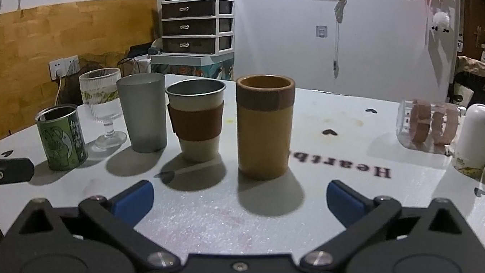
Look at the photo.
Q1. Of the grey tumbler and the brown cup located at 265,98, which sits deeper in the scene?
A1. the grey tumbler

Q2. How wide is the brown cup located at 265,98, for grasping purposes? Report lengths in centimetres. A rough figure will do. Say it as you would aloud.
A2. seven centimetres

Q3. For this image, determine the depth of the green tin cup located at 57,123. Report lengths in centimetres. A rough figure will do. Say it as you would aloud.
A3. thirty-one centimetres

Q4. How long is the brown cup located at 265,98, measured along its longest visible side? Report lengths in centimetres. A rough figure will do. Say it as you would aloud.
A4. thirteen centimetres

